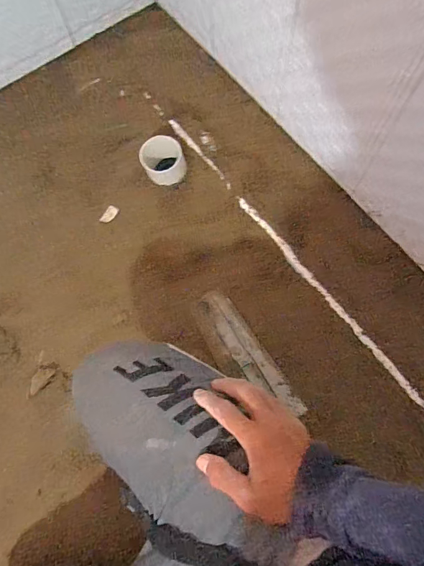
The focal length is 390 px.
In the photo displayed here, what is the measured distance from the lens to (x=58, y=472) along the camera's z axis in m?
0.719

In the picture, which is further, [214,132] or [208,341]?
[214,132]

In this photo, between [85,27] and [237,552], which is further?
[85,27]

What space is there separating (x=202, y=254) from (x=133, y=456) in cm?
49.7

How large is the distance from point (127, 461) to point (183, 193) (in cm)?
61.4

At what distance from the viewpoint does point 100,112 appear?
986 millimetres

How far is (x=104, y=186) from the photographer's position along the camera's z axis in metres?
0.930

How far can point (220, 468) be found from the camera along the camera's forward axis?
390 mm

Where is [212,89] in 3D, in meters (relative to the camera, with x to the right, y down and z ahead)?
(0.002, -0.488, 0.974)

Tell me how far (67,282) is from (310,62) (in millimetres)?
654

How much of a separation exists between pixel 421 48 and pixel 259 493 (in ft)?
1.907

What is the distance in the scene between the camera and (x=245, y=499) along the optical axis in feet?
1.215

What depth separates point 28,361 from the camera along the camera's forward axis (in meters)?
0.794

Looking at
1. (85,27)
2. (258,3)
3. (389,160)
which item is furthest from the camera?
(85,27)

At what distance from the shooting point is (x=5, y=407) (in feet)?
2.530

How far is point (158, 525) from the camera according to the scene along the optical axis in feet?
1.421

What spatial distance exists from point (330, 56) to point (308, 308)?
0.457 meters

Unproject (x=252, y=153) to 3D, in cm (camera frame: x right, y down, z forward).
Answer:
(9.8, -31.2, 92.8)

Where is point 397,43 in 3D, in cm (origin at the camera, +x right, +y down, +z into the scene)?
(25.8, -33.4, 53.8)

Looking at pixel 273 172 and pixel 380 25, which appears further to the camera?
pixel 273 172

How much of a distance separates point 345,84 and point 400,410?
1.930ft

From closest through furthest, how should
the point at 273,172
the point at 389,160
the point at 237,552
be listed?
the point at 237,552 → the point at 389,160 → the point at 273,172

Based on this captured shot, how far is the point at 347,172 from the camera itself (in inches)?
31.20
